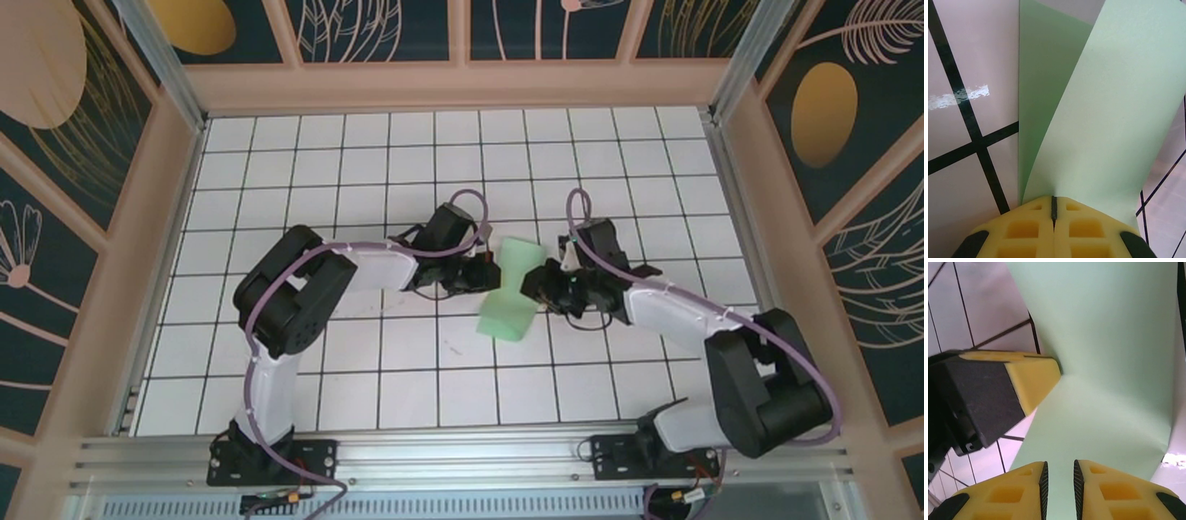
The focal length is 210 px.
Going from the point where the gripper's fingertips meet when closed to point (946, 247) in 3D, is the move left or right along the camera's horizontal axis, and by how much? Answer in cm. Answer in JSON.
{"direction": "left", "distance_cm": 3.5}

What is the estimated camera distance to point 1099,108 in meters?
0.11

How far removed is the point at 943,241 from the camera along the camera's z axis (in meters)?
0.07

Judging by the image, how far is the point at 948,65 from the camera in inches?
2.50

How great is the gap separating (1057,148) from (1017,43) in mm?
46

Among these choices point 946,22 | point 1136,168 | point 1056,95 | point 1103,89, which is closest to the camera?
point 946,22

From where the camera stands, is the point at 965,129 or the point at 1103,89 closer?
the point at 965,129

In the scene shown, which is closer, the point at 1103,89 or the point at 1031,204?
the point at 1031,204

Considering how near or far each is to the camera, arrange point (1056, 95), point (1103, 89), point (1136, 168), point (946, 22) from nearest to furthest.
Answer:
point (946, 22) → point (1056, 95) → point (1103, 89) → point (1136, 168)

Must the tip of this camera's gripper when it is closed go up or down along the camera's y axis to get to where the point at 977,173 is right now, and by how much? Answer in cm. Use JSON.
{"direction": "up", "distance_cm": 1.9}

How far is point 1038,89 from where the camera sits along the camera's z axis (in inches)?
3.42

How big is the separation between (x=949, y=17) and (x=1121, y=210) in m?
0.14

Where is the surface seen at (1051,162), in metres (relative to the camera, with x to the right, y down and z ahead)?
(-0.003, 0.015, 0.094)

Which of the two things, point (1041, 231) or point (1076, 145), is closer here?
point (1041, 231)

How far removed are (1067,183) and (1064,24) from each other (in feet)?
0.24

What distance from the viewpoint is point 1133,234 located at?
0.06 meters

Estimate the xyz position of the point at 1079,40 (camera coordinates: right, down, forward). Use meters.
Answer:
(0.010, -0.041, 0.100)

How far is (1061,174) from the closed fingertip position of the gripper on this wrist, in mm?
15

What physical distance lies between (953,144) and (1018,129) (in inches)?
0.96

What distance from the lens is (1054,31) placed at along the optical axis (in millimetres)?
90

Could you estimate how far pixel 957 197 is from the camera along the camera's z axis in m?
0.07

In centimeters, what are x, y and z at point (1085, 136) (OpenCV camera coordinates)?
(1.4, 0.4, 10.8)

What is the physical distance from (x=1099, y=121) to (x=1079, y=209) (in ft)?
0.17

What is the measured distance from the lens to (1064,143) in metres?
0.10

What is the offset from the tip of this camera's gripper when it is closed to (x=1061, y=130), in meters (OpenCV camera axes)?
(0.003, -0.034, 0.003)

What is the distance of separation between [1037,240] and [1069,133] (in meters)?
0.05

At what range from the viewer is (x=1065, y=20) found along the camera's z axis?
93 mm
